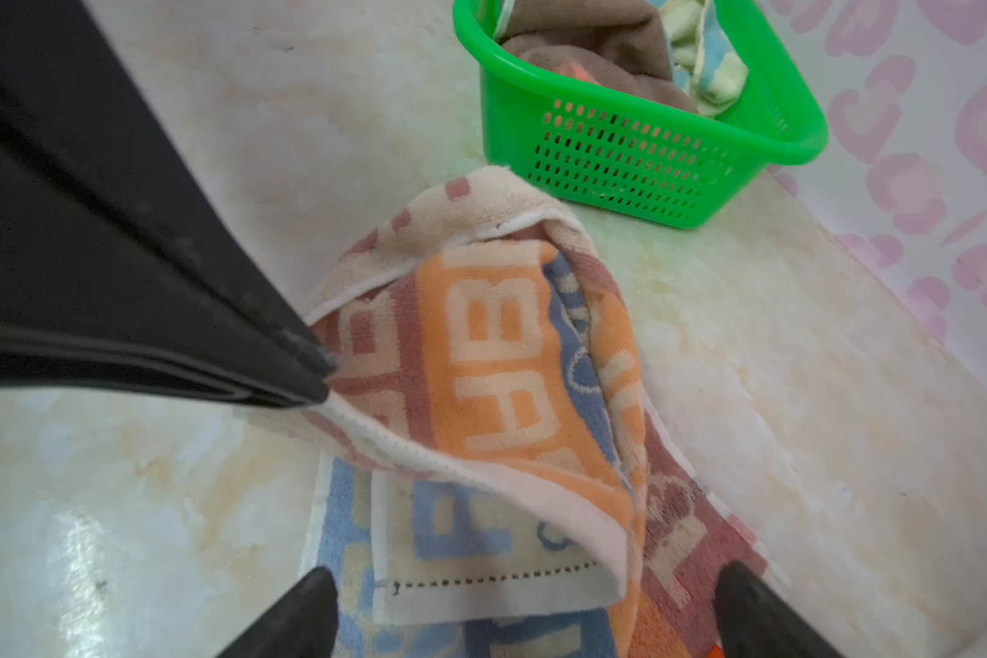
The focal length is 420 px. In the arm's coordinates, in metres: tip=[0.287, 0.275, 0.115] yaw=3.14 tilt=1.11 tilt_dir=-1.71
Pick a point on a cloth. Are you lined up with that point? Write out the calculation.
Cloth: at (571, 22)
Going straight down, the gripper lands at: (460, 623)
Offset right in the image ≈ 0.037 m
Offset up in the image ≈ 0.325 m
Image right, in the arm's axes = (cos(yaw), sin(yaw)) = (cos(3.14), sin(3.14)) = (-1.000, 0.002)
Image up, in the arm's axes = (-sin(yaw), cos(yaw)) = (-0.002, -1.000)
Move = offset right * image right + offset up * image up = 0.037 * (-1.000, 0.002) + 0.325 * (-0.002, -1.000) = (-0.038, -0.325) m
New position = tip + move = (0.287, 0.275) + (-0.038, -0.325) = (0.249, -0.050) m
Length of the move = sqrt((-0.038)^2 + (-0.325)^2) = 0.327 m
Lined up (within 0.02 m)? 0.327 >= 0.02, so no
